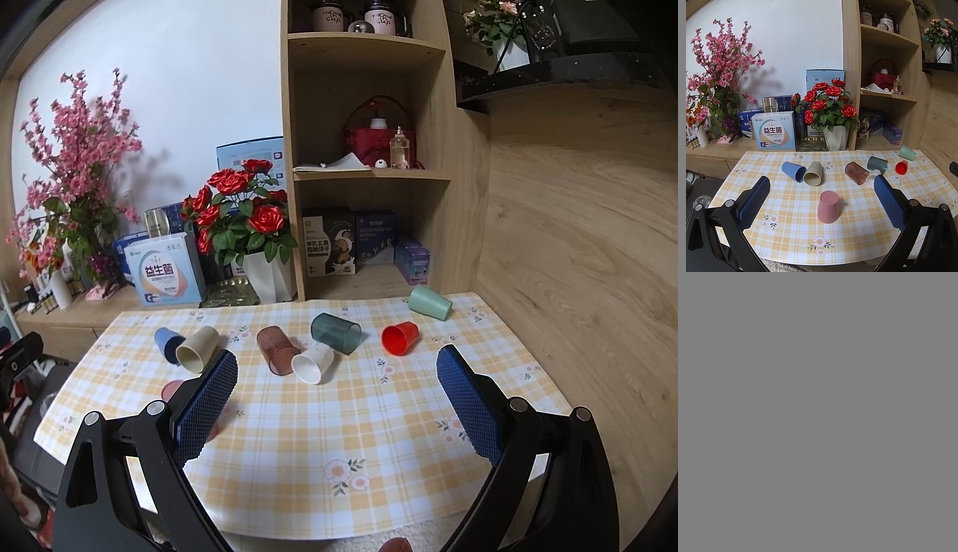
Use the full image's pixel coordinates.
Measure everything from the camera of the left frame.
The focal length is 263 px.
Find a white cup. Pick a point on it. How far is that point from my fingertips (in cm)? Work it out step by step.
Where the fingertips would meet: pixel (336, 355), depth ~ 12.9 cm
White cup: pixel (312, 364), depth ~ 49.4 cm
Ahead = object depth - fingertip depth = 49.4 - 12.9 = 36.5 cm
Right of the fingertips ~ -4.4 cm
Down from the fingertips ~ 12.2 cm
Total distance = sqrt(ahead**2 + right**2 + down**2) = sqrt(36.5**2 + (-4.4)**2 + 12.2**2) = 38.7 cm
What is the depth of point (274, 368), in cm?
48.6
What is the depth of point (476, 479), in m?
0.265
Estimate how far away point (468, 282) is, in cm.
76.8
